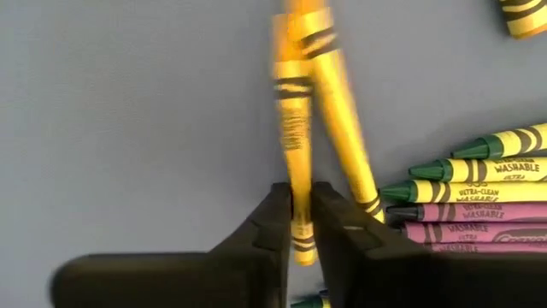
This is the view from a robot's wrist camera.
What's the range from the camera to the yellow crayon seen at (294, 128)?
0.083 meters.

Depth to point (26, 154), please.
0.095 meters.

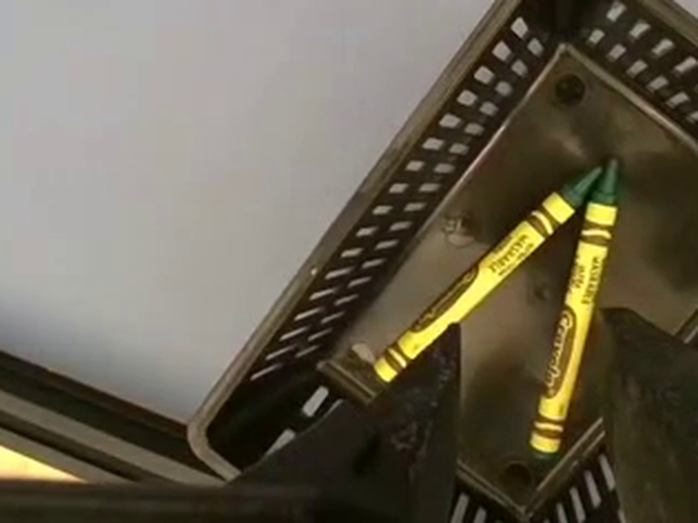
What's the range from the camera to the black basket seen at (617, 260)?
0.212 meters.

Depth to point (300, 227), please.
0.238 meters.

